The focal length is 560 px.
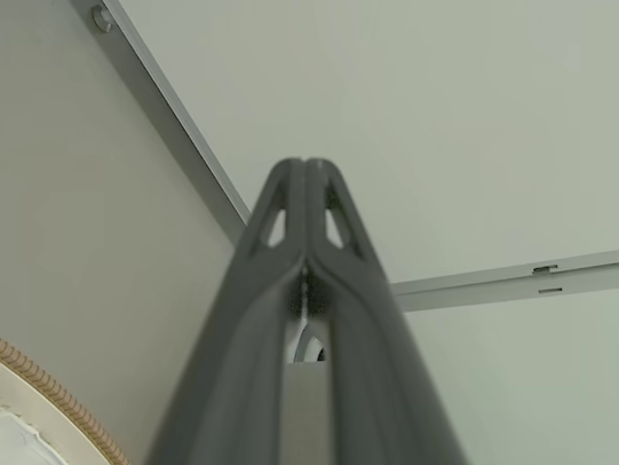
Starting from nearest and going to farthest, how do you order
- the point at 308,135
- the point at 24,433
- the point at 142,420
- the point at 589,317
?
1. the point at 24,433
2. the point at 142,420
3. the point at 308,135
4. the point at 589,317

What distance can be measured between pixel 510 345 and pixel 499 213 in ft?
0.864

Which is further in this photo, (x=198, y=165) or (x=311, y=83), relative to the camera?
(x=198, y=165)

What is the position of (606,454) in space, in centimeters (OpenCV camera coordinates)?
(55.3, 41.0, 113.4)

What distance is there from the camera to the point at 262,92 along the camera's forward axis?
711 mm

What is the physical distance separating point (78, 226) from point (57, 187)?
0.047 m

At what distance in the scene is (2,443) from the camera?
417 mm

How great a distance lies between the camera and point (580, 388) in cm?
101.1

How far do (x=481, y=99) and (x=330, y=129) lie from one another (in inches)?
7.54

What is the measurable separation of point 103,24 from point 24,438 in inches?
18.97

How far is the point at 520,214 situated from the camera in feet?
2.624

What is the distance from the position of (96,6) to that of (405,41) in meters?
0.383

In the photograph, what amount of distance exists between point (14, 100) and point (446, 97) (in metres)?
0.484

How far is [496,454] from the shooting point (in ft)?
3.867

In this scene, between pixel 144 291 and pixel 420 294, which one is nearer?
pixel 144 291

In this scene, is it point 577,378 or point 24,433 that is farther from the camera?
point 577,378

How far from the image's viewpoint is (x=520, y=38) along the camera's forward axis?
0.613 meters

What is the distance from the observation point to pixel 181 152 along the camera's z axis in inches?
31.55

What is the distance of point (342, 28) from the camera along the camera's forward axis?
0.633m

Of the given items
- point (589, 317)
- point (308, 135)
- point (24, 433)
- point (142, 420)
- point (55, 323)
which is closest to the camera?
point (24, 433)

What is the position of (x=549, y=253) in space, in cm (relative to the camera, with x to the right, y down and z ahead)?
(34.5, 2.9, 84.4)

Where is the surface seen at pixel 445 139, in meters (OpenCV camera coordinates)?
(0.174, -0.119, 0.725)

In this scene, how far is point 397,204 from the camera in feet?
2.669
